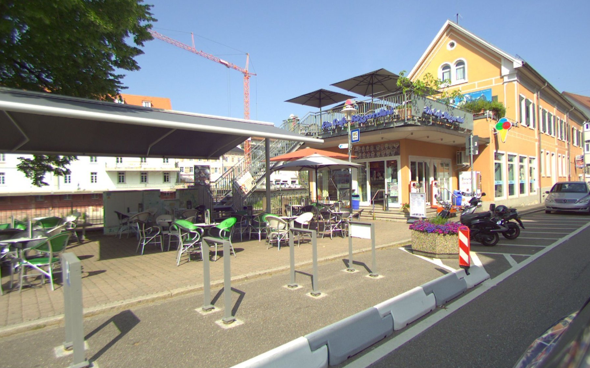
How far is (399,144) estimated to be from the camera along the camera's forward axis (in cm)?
1414

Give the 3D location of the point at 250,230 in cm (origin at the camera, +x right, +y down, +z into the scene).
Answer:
(-147, 149, 1067)

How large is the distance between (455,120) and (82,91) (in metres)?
15.1

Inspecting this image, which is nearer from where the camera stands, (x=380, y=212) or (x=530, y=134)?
(x=380, y=212)

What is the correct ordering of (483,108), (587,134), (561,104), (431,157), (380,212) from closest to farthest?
(380,212), (431,157), (483,108), (561,104), (587,134)

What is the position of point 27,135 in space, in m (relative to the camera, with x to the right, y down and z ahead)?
(-6.67, -1.16, 7.85)

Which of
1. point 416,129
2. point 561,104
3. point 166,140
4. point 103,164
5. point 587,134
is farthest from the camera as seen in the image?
point 103,164

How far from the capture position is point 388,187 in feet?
48.2

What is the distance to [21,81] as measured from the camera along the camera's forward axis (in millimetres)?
8356

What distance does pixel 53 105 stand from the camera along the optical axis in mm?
5251

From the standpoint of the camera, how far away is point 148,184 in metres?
56.4

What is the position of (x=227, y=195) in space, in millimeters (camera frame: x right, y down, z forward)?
(-3047, 483, 14494)

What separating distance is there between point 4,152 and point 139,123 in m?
5.99

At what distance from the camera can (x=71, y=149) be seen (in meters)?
9.37

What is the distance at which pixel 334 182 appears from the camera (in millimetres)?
16706

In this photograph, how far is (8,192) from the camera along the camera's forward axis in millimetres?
45301

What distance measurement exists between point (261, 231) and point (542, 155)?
23.5 metres

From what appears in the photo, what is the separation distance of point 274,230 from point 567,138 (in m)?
34.7

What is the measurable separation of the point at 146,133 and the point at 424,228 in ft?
25.1

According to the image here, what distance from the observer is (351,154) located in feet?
44.4

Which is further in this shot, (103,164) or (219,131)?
(103,164)

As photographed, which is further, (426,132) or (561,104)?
(561,104)

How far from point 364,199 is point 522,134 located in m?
12.4
